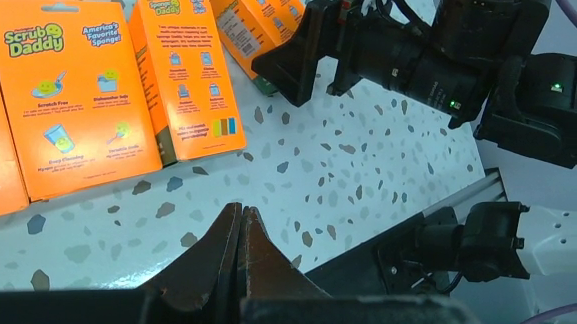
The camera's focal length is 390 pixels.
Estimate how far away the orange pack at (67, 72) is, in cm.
31.0
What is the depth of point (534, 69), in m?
0.31
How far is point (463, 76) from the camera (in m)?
0.31
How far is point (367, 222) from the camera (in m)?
0.52
